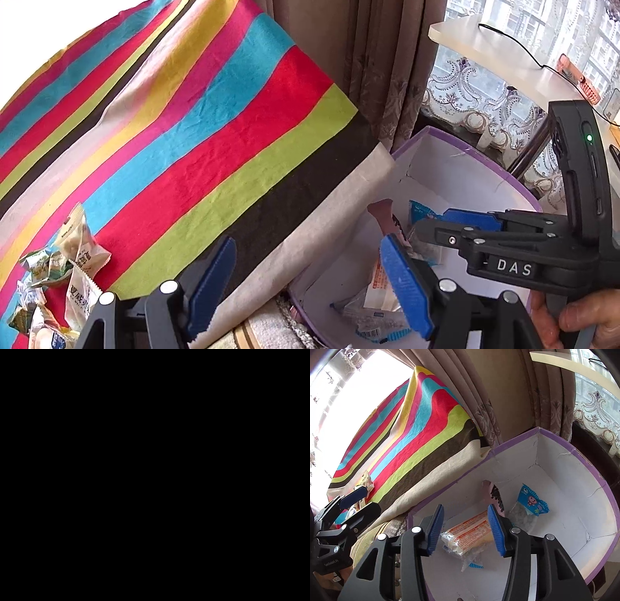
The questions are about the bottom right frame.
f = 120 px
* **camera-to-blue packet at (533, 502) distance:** 0.190 m
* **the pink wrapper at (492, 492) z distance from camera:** 0.207 m
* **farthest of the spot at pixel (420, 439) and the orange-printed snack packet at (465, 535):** the spot at pixel (420, 439)
